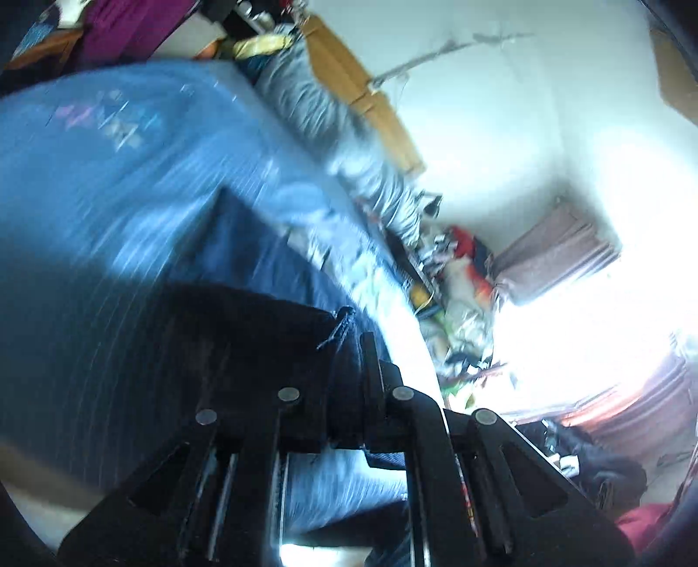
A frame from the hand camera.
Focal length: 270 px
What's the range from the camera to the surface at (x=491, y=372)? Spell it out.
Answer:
One hundred ninety-eight centimetres.
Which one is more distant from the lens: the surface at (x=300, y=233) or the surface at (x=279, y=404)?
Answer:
The surface at (x=300, y=233).
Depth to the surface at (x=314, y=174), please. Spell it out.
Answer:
One hundred nine centimetres.
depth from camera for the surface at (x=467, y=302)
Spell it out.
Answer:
Two hundred centimetres.
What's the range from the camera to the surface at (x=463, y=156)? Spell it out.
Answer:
One hundred ninety-five centimetres.
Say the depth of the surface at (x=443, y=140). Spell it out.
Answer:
One hundred eighty-five centimetres.
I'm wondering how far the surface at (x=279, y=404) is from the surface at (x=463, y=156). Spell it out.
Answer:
Two hundred forty centimetres.
